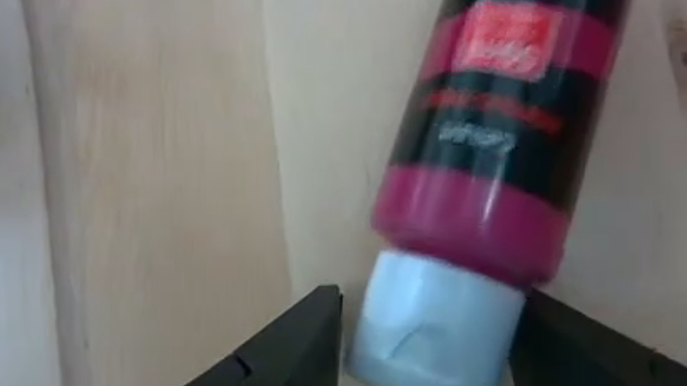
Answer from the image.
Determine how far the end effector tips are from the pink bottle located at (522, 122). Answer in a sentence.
The straight-line distance between the gripper tips and the pink bottle located at (522, 122) is 0.044 metres.
